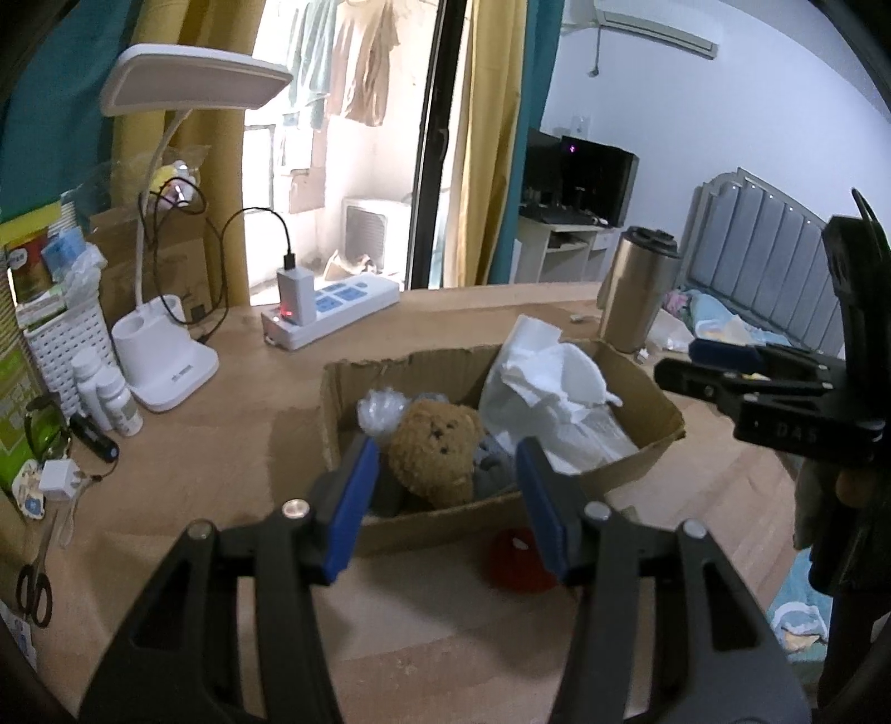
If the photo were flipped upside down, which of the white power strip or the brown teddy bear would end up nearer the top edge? The brown teddy bear
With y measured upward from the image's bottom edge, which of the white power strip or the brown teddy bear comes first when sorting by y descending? The white power strip
